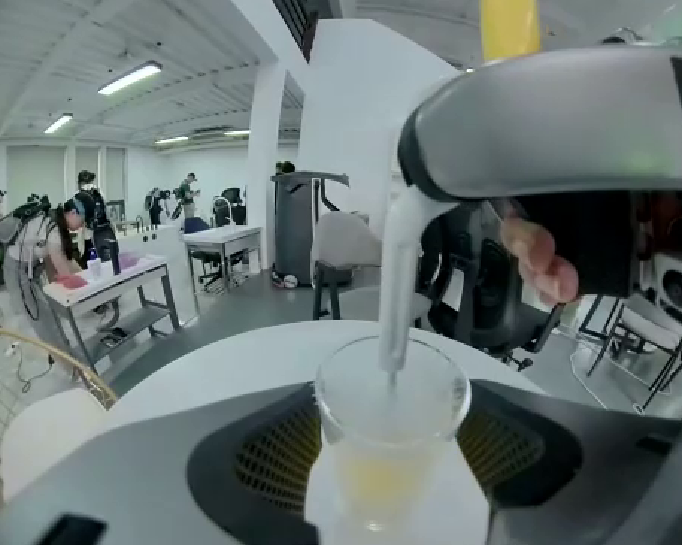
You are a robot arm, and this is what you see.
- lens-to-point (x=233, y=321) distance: 1.59 m
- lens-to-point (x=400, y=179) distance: 2.85 m
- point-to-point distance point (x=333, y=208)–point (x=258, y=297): 1.02 m
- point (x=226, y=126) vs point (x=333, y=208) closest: Point (x=333, y=208)
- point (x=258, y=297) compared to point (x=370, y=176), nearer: Point (x=258, y=297)
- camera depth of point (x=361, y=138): 2.87 m
